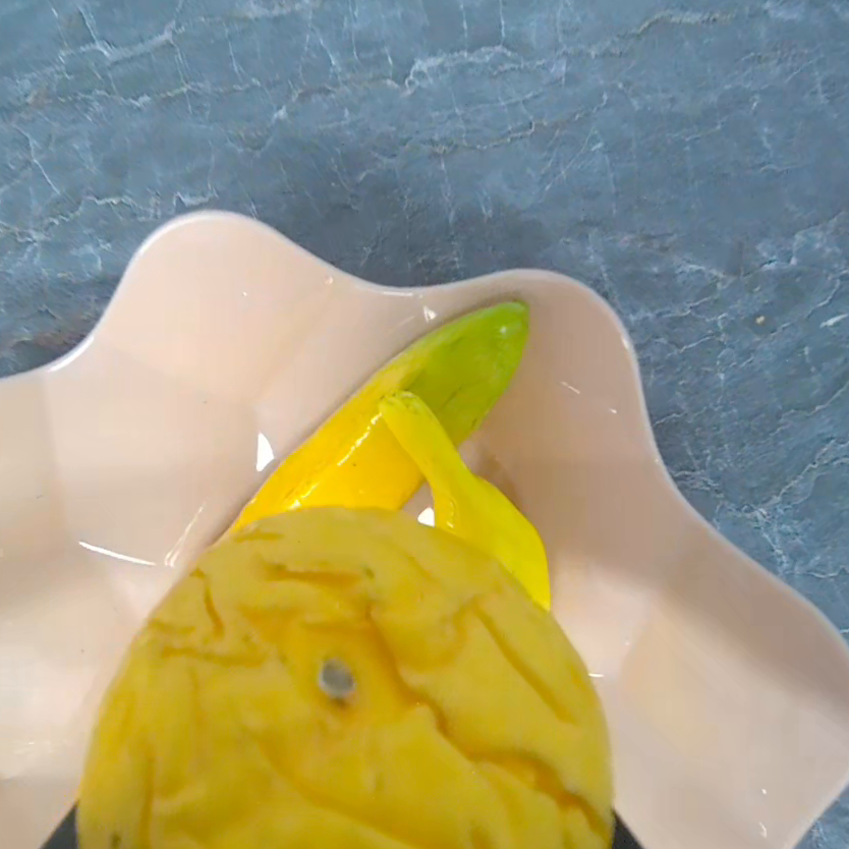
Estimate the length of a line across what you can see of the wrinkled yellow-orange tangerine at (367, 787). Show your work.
True span: about 5.8 cm
Edges: (81, 787), (611, 787)
Span in pixels = 611 - 81 = 530 px
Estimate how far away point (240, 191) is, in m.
0.256
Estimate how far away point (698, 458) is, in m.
0.225
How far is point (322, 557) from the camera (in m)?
0.082
